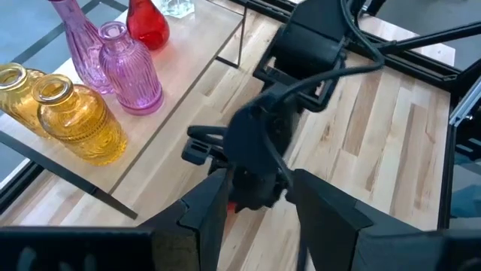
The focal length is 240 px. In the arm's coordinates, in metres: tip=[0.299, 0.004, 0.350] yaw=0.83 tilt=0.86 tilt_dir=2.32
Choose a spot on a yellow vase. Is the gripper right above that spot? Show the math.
Yellow vase: pixel (79, 121)
Going straight down, the gripper lands at: (229, 249)
Offset right in the picture ≈ -0.164 m
Offset up in the picture ≈ 0.097 m
Picture right, in the arm's axes = (cos(yaw), sin(yaw)) = (cos(0.83), sin(0.83)) = (0.675, 0.738)
Picture up, in the arm's axes = (-sin(yaw), cos(yaw)) = (-0.738, 0.675)
Move = offset right * picture right + offset up * picture up = -0.164 * (0.675, 0.738) + 0.097 * (-0.738, 0.675) = (-0.182, -0.056) m
New position = tip + move = (0.299, 0.004) + (-0.182, -0.056) = (0.117, -0.052) m
Distance to move = sqrt((-0.182)^2 + (-0.056)^2) = 0.190 m
Lined up (within 0.02 m)? 0.190 >= 0.02, so no
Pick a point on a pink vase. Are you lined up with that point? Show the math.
Pink vase: pixel (125, 60)
Going straight down, the gripper lands at: (229, 249)
Offset right in the picture ≈ -0.141 m
Offset up in the picture ≈ 0.188 m
Picture right, in the arm's axes = (cos(yaw), sin(yaw)) = (cos(0.83), sin(0.83)) = (0.675, 0.738)
Picture up, in the arm's axes = (-sin(yaw), cos(yaw)) = (-0.738, 0.675)
Move = offset right * picture right + offset up * picture up = -0.141 * (0.675, 0.738) + 0.188 * (-0.738, 0.675) = (-0.234, 0.023) m
New position = tip + move = (0.299, 0.004) + (-0.234, 0.023) = (0.065, 0.027) m
Distance to move = sqrt((-0.234)^2 + 0.023^2) = 0.235 m
Lined up (within 0.02 m)? 0.235 >= 0.02, so no
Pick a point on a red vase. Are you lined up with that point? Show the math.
Red vase: pixel (147, 25)
Going straight down, the gripper lands at: (229, 249)
Offset right in the picture ≈ -0.146 m
Offset up in the picture ≈ 0.306 m
Picture right, in the arm's axes = (cos(yaw), sin(yaw)) = (cos(0.83), sin(0.83)) = (0.675, 0.738)
Picture up, in the arm's axes = (-sin(yaw), cos(yaw)) = (-0.738, 0.675)
Move = offset right * picture right + offset up * picture up = -0.146 * (0.675, 0.738) + 0.306 * (-0.738, 0.675) = (-0.324, 0.099) m
New position = tip + move = (0.299, 0.004) + (-0.324, 0.099) = (-0.025, 0.103) m
Distance to move = sqrt((-0.324)^2 + 0.099^2) = 0.339 m
Lined up (within 0.02 m)? 0.339 >= 0.02, so no
